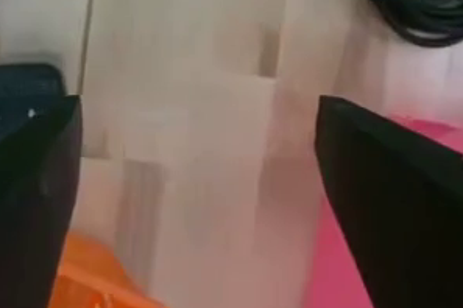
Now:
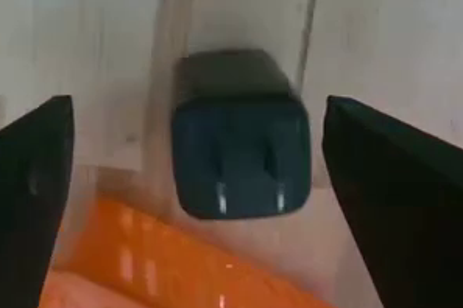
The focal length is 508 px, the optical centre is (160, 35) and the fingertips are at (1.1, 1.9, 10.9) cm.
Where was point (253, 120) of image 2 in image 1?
[23, 80]
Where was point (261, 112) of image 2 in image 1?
[28, 75]
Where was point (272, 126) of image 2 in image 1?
[37, 85]
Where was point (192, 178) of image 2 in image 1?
out of view
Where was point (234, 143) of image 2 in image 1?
[12, 96]
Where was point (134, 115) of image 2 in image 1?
out of view
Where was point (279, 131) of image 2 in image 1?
[42, 87]
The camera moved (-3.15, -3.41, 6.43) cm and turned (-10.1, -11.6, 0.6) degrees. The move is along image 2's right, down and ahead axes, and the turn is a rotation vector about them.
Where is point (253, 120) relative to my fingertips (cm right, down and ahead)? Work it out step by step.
Match in image 1: (23, 80)
Lens distortion: small
Corrected for the turn = (23, 80) rotated by (10.1, 11.6, -0.6) degrees = (129, -9)
Parallax in y = -9 − 120 = -129 px
Pixels from centre = -9 − 35 = -44 px
Depth = (focal length × move down − pixels from centre × move ahead) ÷ parallax = (508 × (-3.41) − (-44) × 6.43) ÷ (-129) = (-1732.28 − (-282.92)) ÷ (-129) = -1449.36 ÷ (-129) = 11.2 cm
Right of the camera = (x − centre x) × depth ÷ focal length = (253 − 160) × 11.2 ÷ 508 = 2.1 cm
Down from the camera = (y − centre y) × depth ÷ focal length = (120 − 35) × 11.2 ÷ 508 = 1.9 cm
From the fingertips = (right, down, depth) − fingertips = (2.1, 1.9, 11.2) − (1.1, 1.9, 10.9) = (1.0, 0.0, 0.3) cm
Between the fingers? yes
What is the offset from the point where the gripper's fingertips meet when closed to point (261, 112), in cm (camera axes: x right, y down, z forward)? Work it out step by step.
Match in image 1: (28, 75)
Lens distortion: small
Corrected for the turn = (28, 75) rotated by (10.1, 11.6, -0.6) degrees = (134, -14)
Parallax in x = 134 − 261 = -127 px
Pixels from centre = 134 − 160 = -26 px
Depth = (focal length × move right − pixels from centre × move ahead) ÷ parallax = (508 × (-3.15) − (-26) × 6.43) ÷ (-127) = (-1600.2 − (-167.18)) ÷ (-127) = -1433.02 ÷ (-127) = 11.3 cm
Right of the camera = (x − centre x) × depth ÷ focal length = (261 − 160) × 11.3 ÷ 508 = 2.2 cm
Down from the camera = (y − centre y) × depth ÷ focal length = (112 − 35) × 11.3 ÷ 508 = 1.7 cm
From the fingertips = (right, down, depth) − fingertips = (2.2, 1.7, 11.3) − (1.1, 1.9, 10.9) = (1.1, -0.2, 0.4) cm
Between the fingers? yes
